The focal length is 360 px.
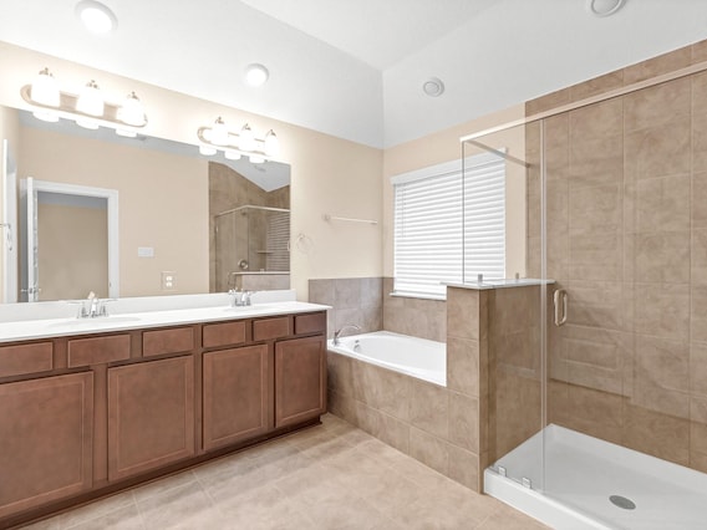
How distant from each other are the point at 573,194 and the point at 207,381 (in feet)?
8.44

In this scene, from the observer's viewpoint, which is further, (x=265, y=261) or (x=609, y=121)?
(x=265, y=261)

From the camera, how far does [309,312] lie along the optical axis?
2730mm

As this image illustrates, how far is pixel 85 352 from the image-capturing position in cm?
183

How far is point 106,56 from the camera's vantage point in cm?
232

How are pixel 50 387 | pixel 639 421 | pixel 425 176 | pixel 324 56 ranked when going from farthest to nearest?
1. pixel 425 176
2. pixel 324 56
3. pixel 639 421
4. pixel 50 387

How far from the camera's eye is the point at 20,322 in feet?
6.66

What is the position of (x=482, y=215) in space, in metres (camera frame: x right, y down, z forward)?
(1.07, -0.41, 3.02)

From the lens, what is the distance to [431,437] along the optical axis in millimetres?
2219

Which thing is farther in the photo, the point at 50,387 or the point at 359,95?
the point at 359,95

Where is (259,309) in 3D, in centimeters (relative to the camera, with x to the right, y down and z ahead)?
(-69, 33, 268)

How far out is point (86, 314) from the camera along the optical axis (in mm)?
2250

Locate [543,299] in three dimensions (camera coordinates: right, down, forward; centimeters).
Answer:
(122, 22, 232)

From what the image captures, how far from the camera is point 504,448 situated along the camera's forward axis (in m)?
2.09

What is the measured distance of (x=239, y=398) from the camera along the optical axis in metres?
2.35

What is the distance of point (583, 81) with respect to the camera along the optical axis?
249 centimetres

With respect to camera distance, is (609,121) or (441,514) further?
(609,121)

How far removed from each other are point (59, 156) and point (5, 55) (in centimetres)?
58

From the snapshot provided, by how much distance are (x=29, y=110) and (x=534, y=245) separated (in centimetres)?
335

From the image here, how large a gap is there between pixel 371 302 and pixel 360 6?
2.55 meters

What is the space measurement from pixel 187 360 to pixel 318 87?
238 cm

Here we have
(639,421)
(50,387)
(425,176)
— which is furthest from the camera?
(425,176)

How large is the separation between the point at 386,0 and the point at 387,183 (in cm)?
174
